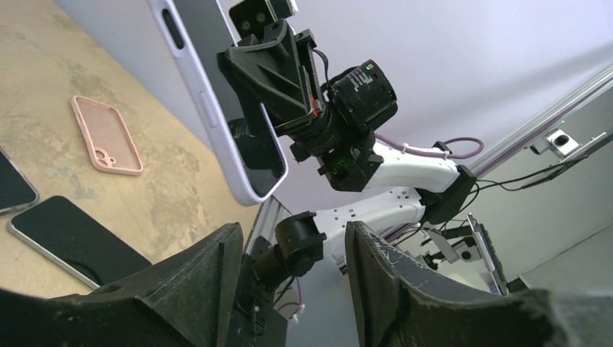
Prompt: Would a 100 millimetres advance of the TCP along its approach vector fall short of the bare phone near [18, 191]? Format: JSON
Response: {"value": true}

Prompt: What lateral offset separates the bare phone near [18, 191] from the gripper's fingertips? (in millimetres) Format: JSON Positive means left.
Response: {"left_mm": 309}

